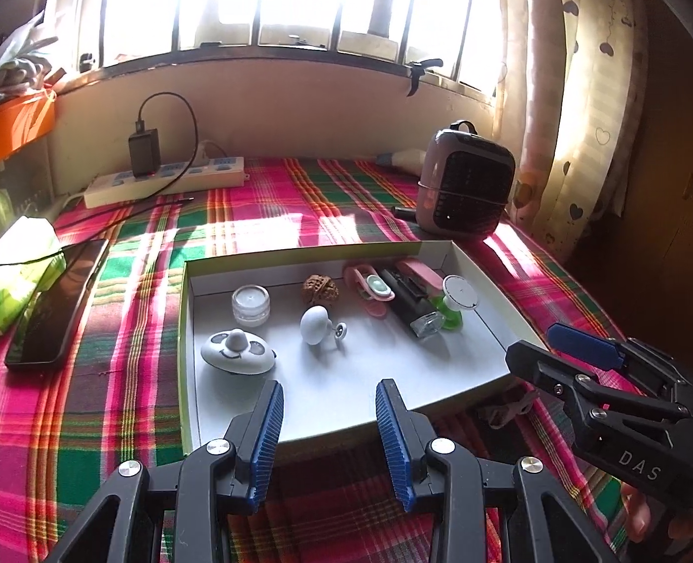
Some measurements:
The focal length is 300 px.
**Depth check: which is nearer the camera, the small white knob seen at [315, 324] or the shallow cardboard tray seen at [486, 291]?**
small white knob

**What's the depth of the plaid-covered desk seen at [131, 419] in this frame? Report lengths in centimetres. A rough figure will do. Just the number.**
13

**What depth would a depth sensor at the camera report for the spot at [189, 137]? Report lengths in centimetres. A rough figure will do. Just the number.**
43

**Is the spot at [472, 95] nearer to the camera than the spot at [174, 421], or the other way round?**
spot at [174, 421]

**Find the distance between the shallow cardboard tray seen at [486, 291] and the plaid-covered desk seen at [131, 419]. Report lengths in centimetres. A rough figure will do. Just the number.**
28

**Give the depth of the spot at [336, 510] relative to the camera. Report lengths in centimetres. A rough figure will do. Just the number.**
12

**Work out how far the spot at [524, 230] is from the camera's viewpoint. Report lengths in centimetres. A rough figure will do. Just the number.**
47

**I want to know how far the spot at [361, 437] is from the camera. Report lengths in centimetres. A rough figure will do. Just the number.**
14

